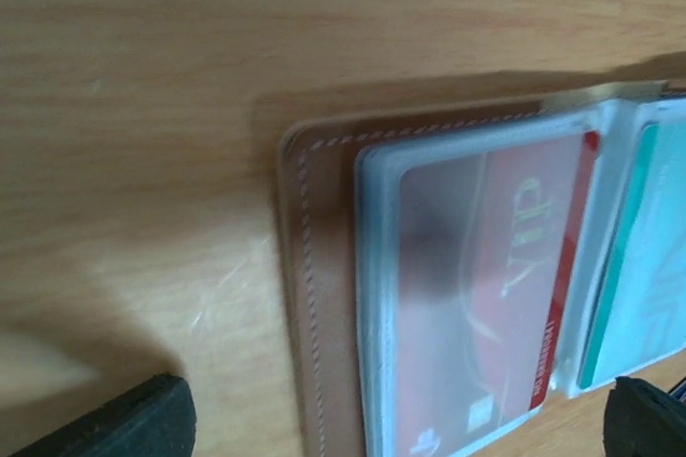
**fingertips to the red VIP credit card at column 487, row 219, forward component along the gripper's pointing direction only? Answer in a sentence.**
Along where the gripper points, the separation between its tips and the red VIP credit card at column 487, row 219 is 2.5 cm.

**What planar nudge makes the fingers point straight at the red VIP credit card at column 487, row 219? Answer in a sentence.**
Aligning the claw with the red VIP credit card at column 487, row 219 in the tool frame takes 1.9 cm right and 2.8 cm up.

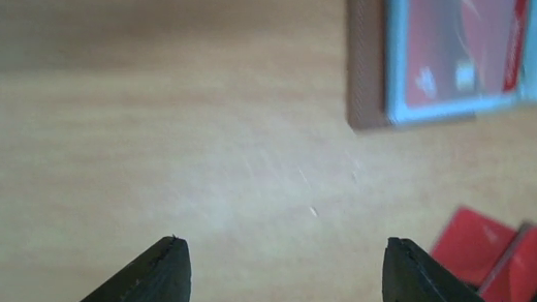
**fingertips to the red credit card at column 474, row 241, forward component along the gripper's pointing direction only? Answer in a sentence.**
Along where the gripper points, the separation between its tips and the red credit card at column 474, row 241 is 9.0 cm.

